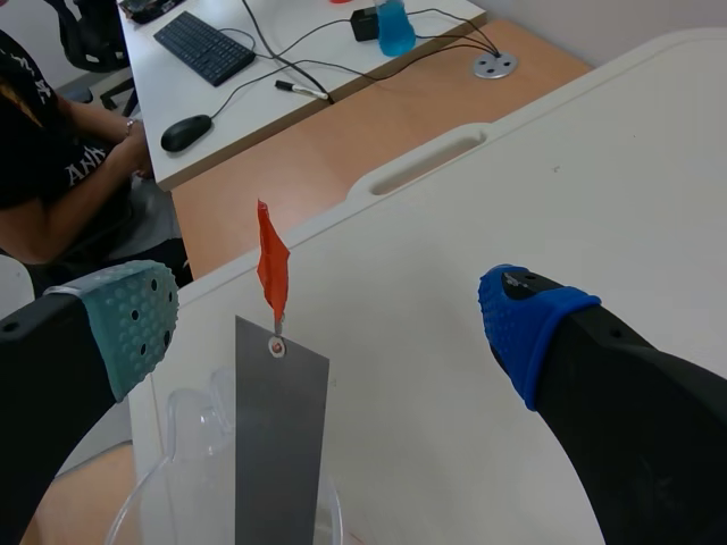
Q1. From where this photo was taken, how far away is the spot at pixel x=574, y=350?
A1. around 88 mm

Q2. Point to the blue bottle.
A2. x=394, y=25

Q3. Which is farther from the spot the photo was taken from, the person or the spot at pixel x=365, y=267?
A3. the person

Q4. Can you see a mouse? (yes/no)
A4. yes

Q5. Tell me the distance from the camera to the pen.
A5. around 832 mm

